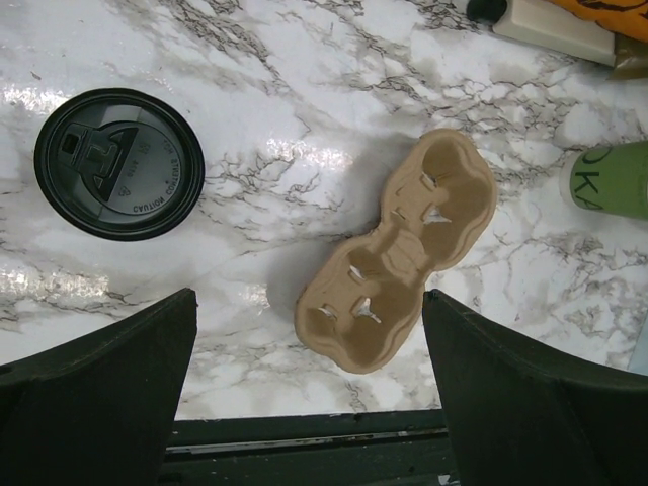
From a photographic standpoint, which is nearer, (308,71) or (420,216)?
(308,71)

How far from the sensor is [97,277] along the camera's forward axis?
0.279 meters

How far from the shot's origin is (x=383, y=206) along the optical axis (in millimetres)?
310

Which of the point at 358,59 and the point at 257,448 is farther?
the point at 257,448

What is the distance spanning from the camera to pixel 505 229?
1.378 feet

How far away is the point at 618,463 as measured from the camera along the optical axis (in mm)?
55

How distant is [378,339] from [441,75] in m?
0.243

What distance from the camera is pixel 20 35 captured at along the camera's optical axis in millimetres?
239

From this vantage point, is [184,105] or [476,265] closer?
[184,105]

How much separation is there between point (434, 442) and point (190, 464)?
0.856 ft

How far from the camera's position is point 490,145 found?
39.2 cm

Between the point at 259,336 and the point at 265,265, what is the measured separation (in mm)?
61

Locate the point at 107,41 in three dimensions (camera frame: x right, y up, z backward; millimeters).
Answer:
(-143, 135, -256)

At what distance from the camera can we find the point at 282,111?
30.8cm

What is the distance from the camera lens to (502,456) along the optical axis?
0.084 metres

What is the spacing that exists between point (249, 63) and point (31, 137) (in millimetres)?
153

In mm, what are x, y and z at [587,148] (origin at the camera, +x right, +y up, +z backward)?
(297, 113, -446)

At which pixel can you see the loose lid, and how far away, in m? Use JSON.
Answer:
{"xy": [117, 163], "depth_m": 0.244}
